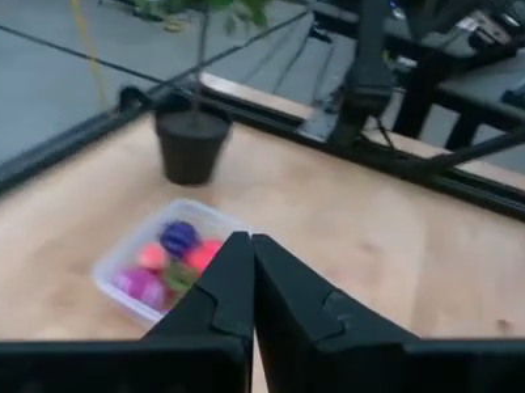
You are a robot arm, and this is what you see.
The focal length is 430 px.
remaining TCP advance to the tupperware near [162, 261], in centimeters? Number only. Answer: 31.0
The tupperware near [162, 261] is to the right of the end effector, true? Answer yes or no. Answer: No.
